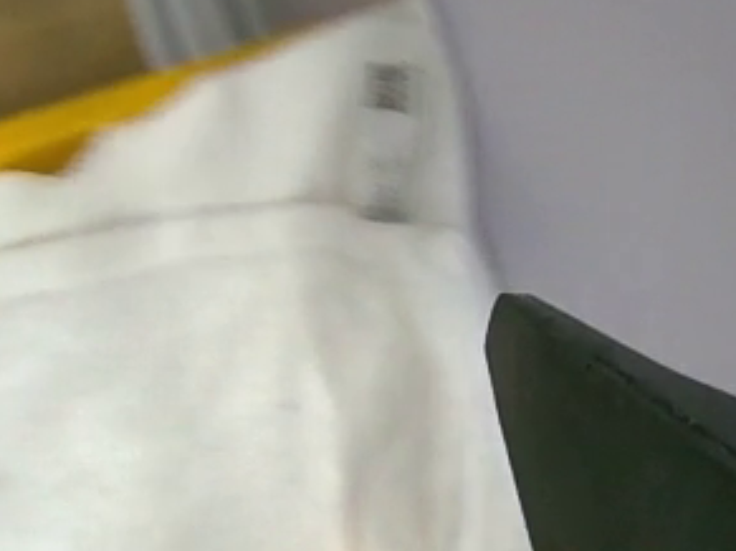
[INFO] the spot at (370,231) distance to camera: 34.5 cm
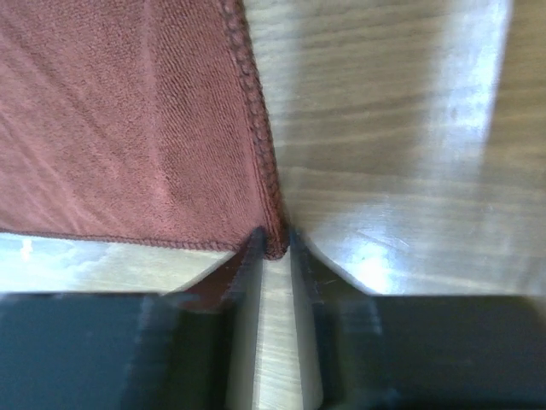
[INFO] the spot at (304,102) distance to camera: 12.0 cm
